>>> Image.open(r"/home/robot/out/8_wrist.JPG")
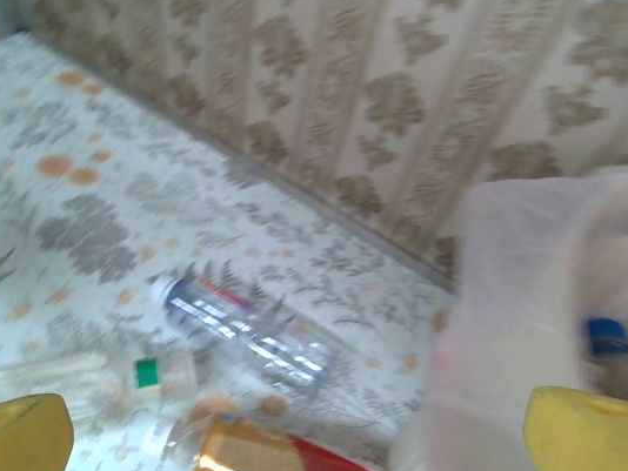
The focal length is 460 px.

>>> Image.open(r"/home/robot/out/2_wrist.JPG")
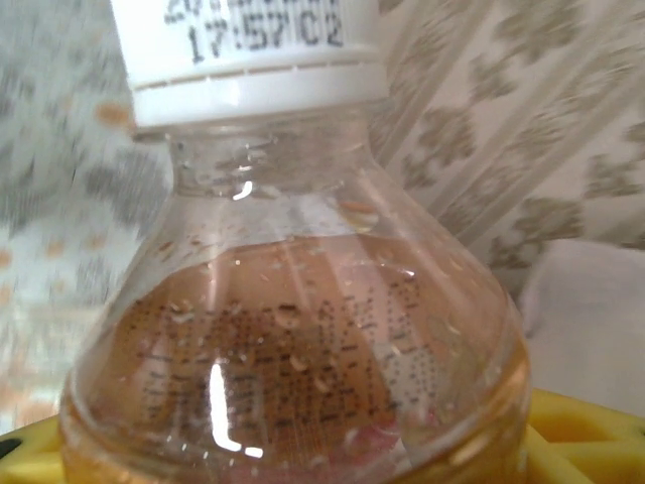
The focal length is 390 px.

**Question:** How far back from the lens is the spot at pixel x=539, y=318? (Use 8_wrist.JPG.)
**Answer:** Depth: 0.16 metres.

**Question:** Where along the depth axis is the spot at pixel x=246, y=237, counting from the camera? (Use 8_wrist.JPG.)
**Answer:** 0.53 metres.

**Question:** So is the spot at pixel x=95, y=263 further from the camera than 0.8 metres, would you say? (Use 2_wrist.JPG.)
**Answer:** no

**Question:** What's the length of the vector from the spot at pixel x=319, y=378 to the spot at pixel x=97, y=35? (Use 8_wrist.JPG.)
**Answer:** roughly 0.59 metres

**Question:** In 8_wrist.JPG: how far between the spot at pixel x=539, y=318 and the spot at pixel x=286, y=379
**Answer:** I get 0.31 metres.

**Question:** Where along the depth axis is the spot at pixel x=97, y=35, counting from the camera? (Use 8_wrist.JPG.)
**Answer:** Depth: 0.66 metres.

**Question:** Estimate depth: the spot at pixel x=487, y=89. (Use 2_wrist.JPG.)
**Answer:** 0.38 metres or so.

